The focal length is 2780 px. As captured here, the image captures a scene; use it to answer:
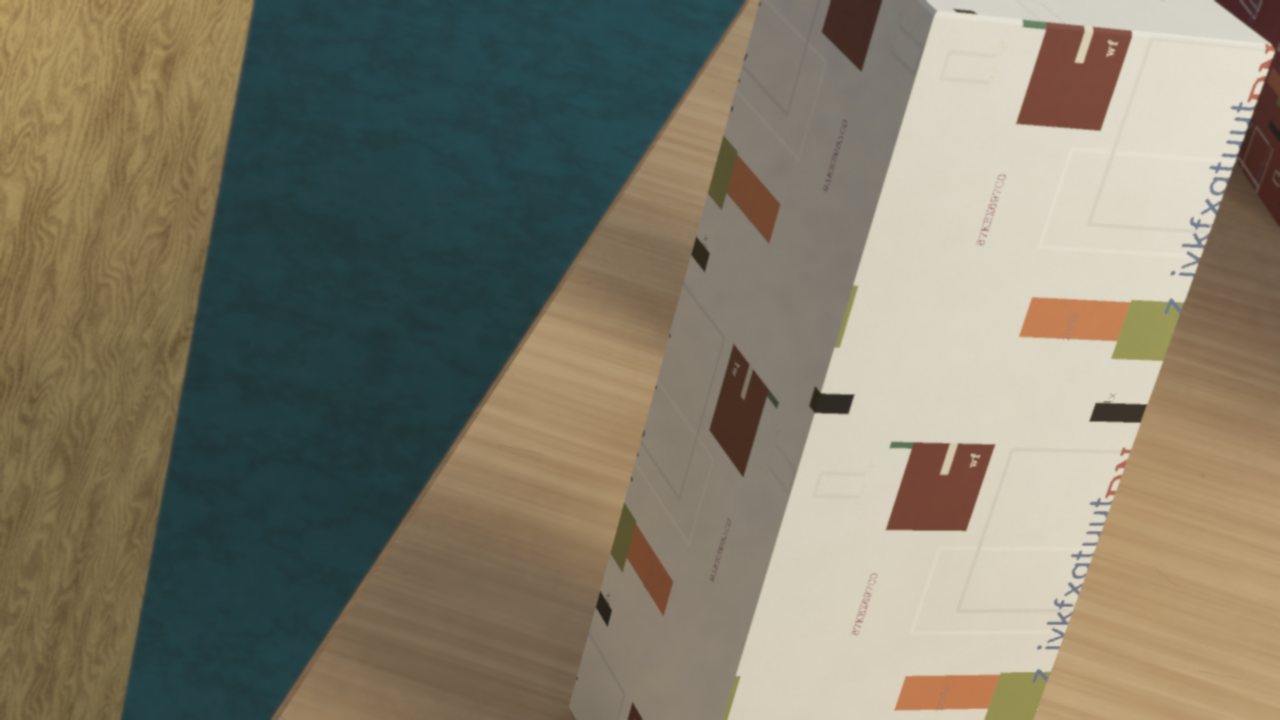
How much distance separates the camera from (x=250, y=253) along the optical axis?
8.859 feet

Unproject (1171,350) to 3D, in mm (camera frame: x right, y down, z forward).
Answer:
(172, -3, 898)

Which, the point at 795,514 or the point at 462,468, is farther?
the point at 462,468

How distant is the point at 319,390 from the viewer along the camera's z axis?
2.49 m

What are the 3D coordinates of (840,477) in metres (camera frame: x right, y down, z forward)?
(0.039, 0.023, 0.540)

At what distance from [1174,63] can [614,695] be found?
0.19 meters

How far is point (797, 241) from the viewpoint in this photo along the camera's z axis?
53.8 centimetres

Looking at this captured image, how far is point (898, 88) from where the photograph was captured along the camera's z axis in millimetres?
504

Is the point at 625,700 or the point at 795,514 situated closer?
the point at 795,514

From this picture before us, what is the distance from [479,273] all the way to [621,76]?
65.7 cm

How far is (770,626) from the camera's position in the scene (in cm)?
55.3

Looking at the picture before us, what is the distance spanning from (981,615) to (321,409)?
1.92m

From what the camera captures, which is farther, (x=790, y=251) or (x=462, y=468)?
(x=462, y=468)

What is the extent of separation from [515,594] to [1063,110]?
217 mm

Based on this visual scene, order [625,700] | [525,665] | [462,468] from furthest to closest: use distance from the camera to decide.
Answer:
[462,468], [525,665], [625,700]

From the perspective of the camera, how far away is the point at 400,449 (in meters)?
2.43

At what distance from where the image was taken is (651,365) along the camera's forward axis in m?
0.80

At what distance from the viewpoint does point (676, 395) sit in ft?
1.92

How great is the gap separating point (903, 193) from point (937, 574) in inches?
3.56

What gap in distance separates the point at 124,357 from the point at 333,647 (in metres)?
0.63

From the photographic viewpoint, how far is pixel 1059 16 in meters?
0.51

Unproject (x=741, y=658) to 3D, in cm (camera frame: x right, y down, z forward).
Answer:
(2.0, 6.0, 55.4)

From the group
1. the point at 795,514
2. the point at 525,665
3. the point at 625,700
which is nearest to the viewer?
the point at 795,514
